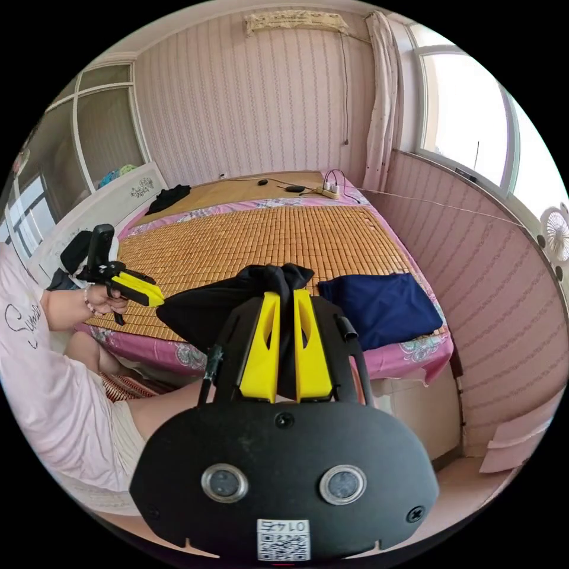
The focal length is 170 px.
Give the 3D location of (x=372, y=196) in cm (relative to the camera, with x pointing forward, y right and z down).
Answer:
(151.9, 95.7, -104.6)

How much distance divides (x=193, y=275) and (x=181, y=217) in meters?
0.709

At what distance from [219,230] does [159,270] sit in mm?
348

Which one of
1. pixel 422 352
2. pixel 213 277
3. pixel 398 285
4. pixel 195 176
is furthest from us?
pixel 195 176

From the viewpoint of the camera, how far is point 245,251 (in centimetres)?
63.0

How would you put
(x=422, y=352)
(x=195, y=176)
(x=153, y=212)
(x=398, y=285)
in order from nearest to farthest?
(x=422, y=352) → (x=398, y=285) → (x=153, y=212) → (x=195, y=176)

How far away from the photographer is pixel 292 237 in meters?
0.663

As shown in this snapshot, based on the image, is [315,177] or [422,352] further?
[315,177]

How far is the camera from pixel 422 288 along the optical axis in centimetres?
45.2

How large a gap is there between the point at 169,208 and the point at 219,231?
934mm

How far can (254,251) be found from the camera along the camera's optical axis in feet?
2.044

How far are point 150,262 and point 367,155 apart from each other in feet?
6.399

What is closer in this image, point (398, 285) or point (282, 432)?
point (282, 432)

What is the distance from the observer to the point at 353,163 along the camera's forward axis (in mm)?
1409

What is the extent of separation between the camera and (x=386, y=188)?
4.366 ft

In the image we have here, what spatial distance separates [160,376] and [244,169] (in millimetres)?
1932

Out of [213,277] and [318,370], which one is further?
[213,277]

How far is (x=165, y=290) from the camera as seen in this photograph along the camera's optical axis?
530 mm

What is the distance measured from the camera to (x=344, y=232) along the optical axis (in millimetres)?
676

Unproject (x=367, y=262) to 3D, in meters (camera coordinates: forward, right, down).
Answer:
(0.545, 0.289, -0.104)

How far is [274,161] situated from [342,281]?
1691 millimetres

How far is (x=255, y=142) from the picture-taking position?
1.261 metres

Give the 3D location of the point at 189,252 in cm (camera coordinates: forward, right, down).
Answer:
(66.9, -43.5, -17.5)
